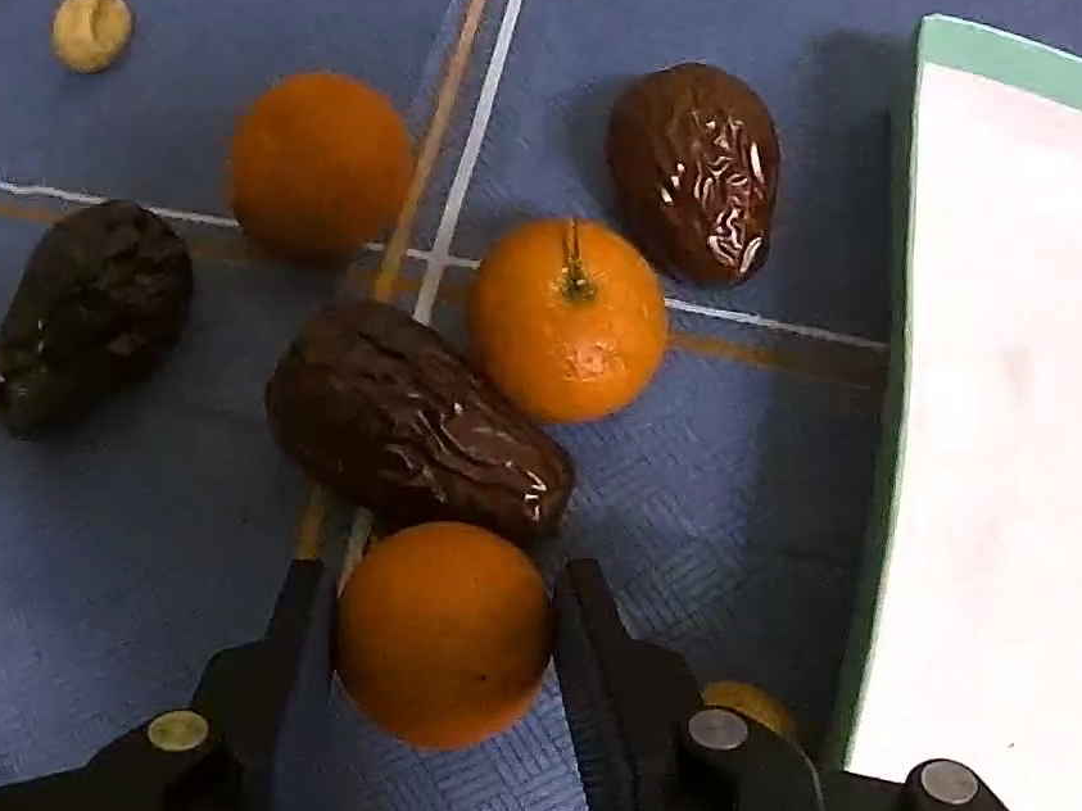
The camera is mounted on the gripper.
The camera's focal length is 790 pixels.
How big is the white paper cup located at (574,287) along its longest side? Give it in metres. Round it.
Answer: The camera can't see the white paper cup from here.
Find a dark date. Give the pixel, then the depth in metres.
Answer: (415,425), 0.12 meters
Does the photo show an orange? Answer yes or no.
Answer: Yes.
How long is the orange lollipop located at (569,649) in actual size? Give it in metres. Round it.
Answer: I don't see any orange lollipop in this image.
